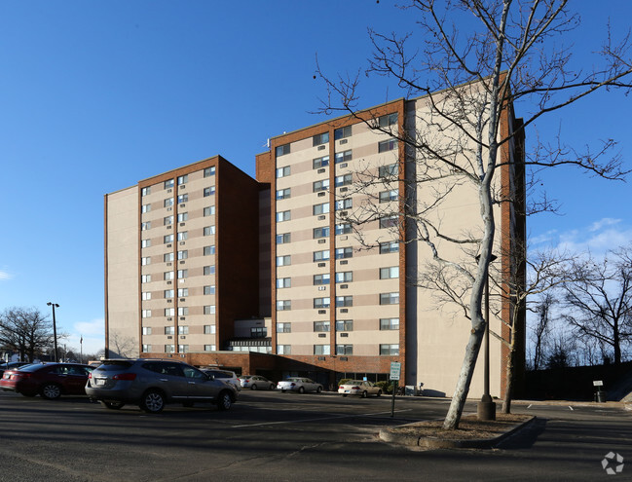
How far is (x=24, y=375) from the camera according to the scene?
1953 cm

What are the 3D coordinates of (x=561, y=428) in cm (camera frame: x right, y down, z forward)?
(740, 566, 1588)

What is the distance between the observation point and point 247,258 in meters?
64.6

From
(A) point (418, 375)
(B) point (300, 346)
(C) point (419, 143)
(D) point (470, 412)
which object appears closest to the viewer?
(C) point (419, 143)

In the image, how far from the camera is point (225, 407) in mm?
17125

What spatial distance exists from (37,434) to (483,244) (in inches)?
423

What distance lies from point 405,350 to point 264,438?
36.3 m

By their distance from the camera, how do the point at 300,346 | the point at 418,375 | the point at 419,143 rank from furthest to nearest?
the point at 300,346
the point at 418,375
the point at 419,143

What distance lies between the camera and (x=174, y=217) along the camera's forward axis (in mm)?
66375

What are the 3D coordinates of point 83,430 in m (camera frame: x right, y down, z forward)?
(-4.92, 4.02, 11.15)

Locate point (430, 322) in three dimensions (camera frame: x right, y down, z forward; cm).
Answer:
(985, 701, 4519)

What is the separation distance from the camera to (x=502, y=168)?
4072 cm

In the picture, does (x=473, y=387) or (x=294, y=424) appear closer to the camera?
(x=294, y=424)

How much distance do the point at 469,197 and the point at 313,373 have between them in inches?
904

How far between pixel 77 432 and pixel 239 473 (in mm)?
4958

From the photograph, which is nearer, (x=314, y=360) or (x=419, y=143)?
(x=419, y=143)

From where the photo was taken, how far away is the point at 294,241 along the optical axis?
55.2 m

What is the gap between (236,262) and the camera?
62719 millimetres

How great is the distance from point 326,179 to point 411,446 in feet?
143

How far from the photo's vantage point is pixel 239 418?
588 inches

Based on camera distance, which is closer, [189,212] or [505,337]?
[505,337]

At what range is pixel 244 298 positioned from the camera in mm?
63469

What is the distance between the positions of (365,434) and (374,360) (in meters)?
35.9
